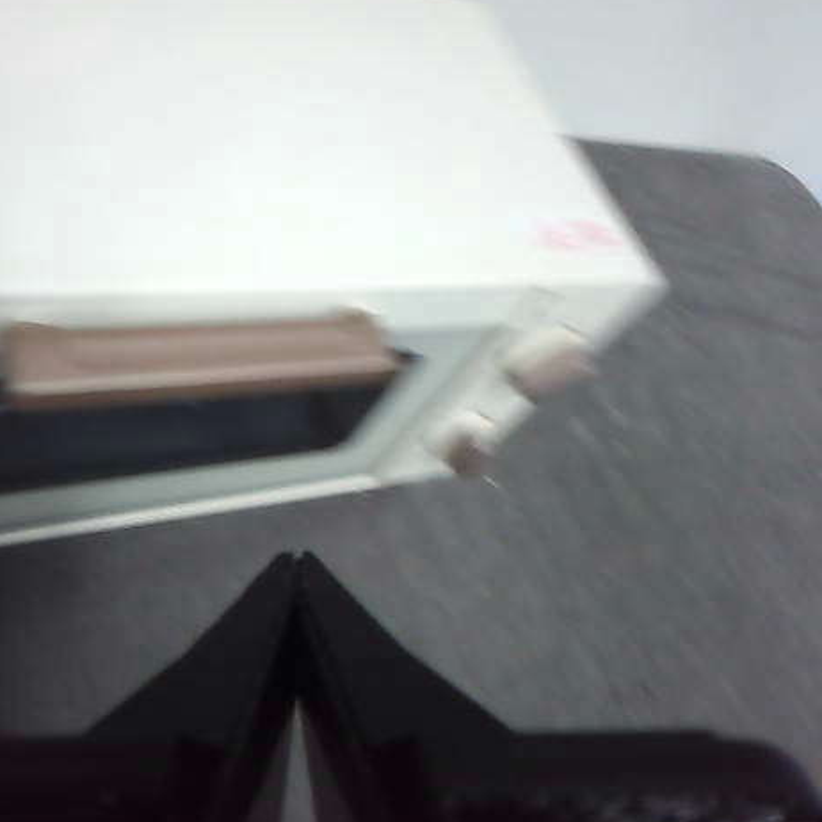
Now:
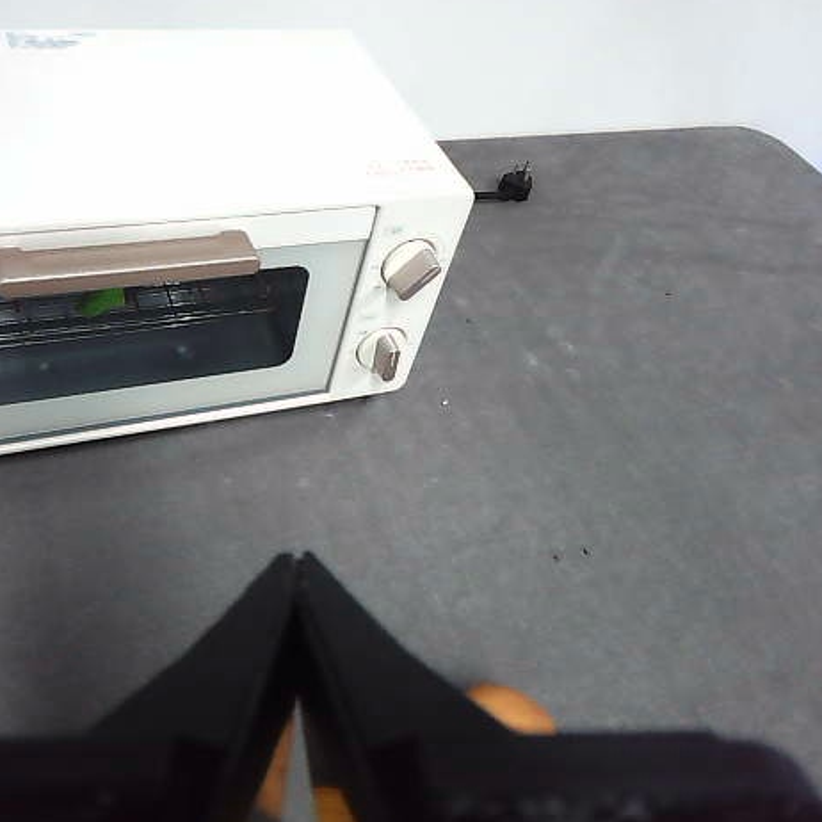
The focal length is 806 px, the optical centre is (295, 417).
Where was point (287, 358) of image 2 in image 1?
[335, 442]
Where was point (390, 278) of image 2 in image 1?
[509, 366]
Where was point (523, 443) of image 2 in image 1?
[575, 541]
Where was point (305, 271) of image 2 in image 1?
[408, 354]
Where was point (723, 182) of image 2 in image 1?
[748, 220]
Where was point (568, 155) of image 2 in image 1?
[599, 164]
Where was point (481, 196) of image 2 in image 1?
hidden
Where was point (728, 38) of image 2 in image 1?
[782, 60]
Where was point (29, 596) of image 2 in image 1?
out of view
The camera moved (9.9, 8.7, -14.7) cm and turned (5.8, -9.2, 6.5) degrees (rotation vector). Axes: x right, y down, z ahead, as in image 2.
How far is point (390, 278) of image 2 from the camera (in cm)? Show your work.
In image 1: (509, 366)
Lens distortion: small
Without the rotation = (509, 366) rotated by (-5.8, 9.2, -6.5) degrees = (651, 414)
Disparity in x = 651 - 390 = 261 px
Pixels from centre = 651 - 295 = 356 px
Depth = (focal length · move right - pixels from centre · move ahead) / disparity = (806 · 9.9 - 356 · (-14.7)) / 261 = (7979.4 - (-5233.2)) / 261 = 13212.6 / 261 = 50.6 cm
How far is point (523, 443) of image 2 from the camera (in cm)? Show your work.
In image 1: (575, 541)
Lens distortion: small
Without the rotation = (575, 541) rotated by (-5.8, 9.2, -6.5) degrees = (756, 595)
Disparity in x = 756 - 523 = 233 px
Pixels from centre = 756 - 295 = 461 px
Depth = (focal length · move right - pixels from centre · move ahead) / disparity = (806 · 9.9 - 461 · (-14.7)) / 233 = (7979.4 - (-6776.7)) / 233 = 14756.1 / 233 = 63.3 cm
